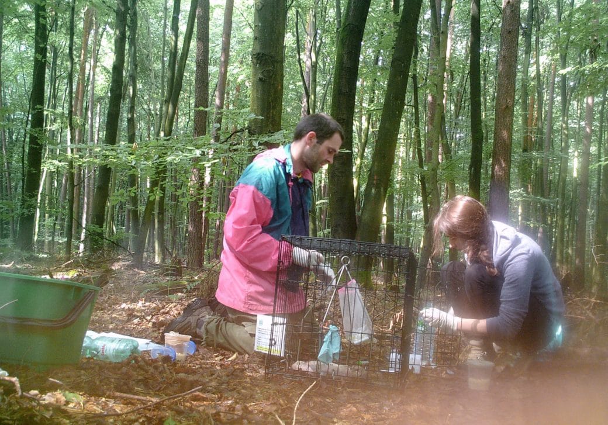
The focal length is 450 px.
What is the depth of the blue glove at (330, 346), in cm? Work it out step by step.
Opposite edges: (336, 326), (324, 363)
Actual size ≈ 25.7 cm
Size in the image = √((336 − 324)² + (363 − 326)²) = 39 px
Distance from the camera = focal length × actual size / size in the image = 450 × 25.7 / 39 = 296.5 cm
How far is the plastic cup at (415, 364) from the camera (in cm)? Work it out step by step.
Opposite edges: (416, 354), (414, 373)
Actual size ≈ 14.1 cm
Size in the image = √((416 − 414)² + (373 − 354)²) = 19 px
Distance from the camera = focal length × actual size / size in the image = 450 × 14.1 / 19 = 333.9 cm
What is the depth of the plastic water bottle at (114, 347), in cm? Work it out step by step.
Opposite edges: (82, 347), (139, 352)
Actual size ≈ 37.1 cm
Size in the image = √((139 − 82)² + (352 − 347)²) = 57 px
Distance from the camera = focal length × actual size / size in the image = 450 × 37.1 / 57 = 292.9 cm
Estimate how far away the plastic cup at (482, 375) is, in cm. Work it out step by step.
Opposite edges: (480, 358), (480, 391)
Actual size ≈ 21.0 cm
Size in the image = 391 − 358 = 33 px
Distance from the camera = focal length × actual size / size in the image = 450 × 21.0 / 33 = 286.4 cm
